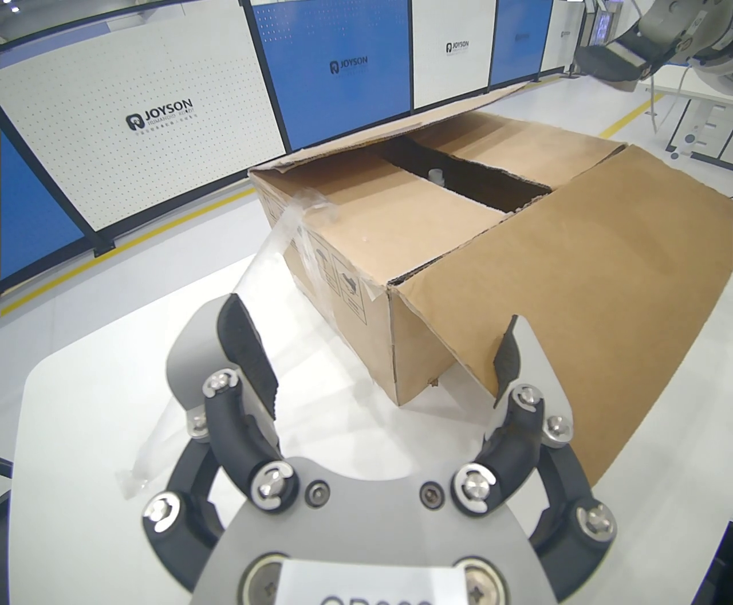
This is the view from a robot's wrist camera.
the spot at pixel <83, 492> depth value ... 9 in.
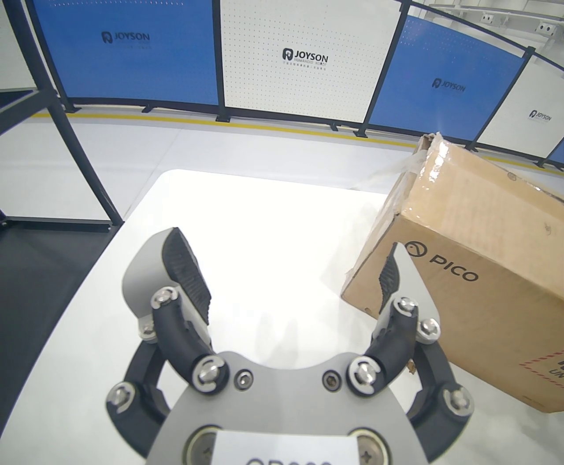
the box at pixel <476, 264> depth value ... 6 in.
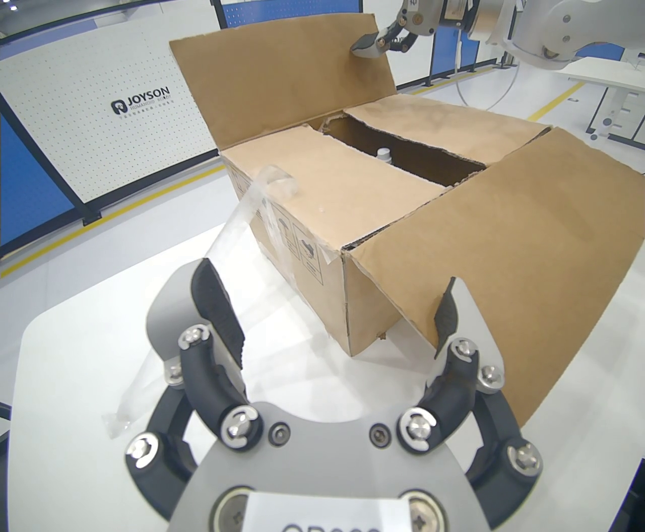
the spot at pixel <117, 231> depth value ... 61 in.
